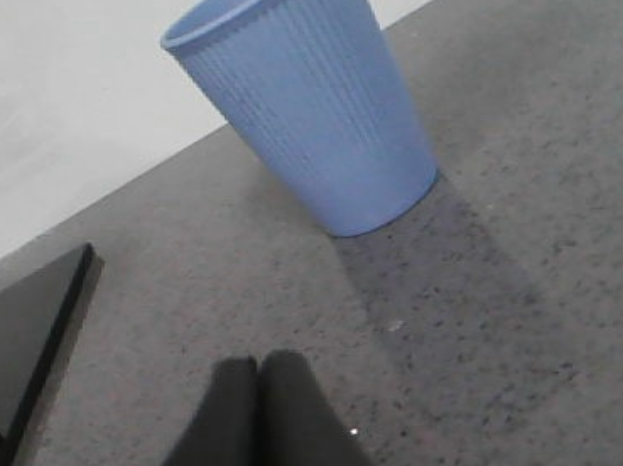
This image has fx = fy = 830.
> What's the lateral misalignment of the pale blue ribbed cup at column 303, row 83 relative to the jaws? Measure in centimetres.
1.2 cm to the right
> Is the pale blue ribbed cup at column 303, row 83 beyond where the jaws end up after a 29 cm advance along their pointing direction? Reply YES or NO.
NO
